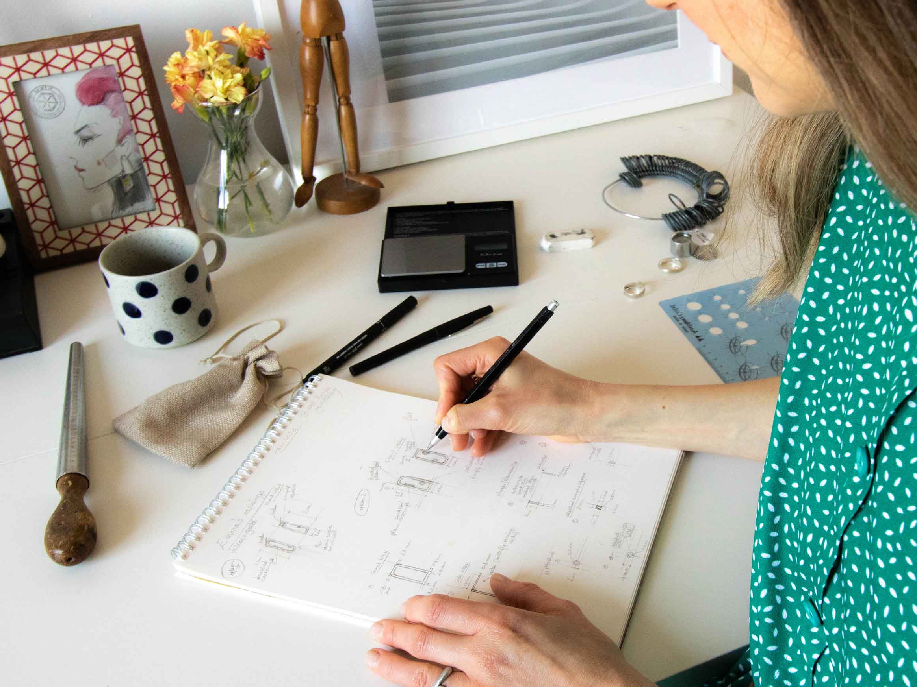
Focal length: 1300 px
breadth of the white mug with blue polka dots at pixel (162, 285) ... 3.1 inches
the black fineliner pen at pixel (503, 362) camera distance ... 35.7 inches
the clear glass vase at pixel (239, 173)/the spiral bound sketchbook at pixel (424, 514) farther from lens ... the clear glass vase
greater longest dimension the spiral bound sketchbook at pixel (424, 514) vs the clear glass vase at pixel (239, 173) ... the spiral bound sketchbook
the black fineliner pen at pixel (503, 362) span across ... 0.4 inches
